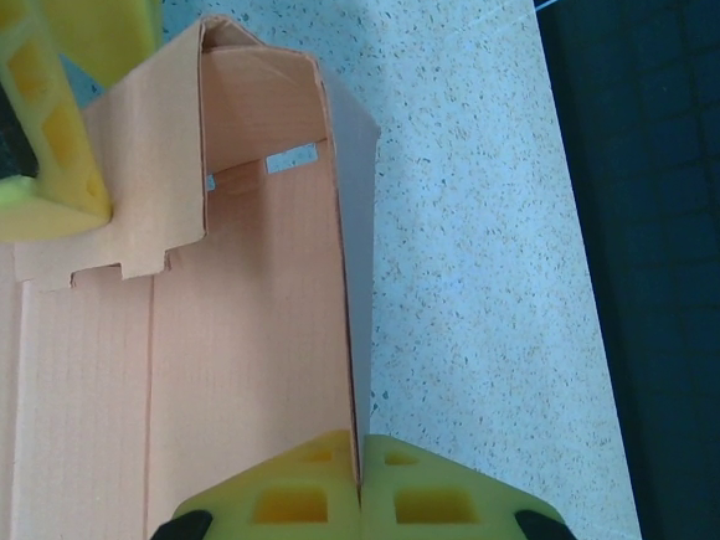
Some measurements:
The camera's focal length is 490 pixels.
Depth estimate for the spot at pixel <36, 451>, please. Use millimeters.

about 143 millimeters

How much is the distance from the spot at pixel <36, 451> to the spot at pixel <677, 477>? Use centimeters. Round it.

about 49 centimeters

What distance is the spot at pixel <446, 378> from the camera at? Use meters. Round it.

about 0.29 meters

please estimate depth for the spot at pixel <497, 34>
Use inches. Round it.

about 14 inches

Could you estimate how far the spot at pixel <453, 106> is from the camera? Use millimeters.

about 316 millimeters

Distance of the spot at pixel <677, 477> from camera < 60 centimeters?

yes

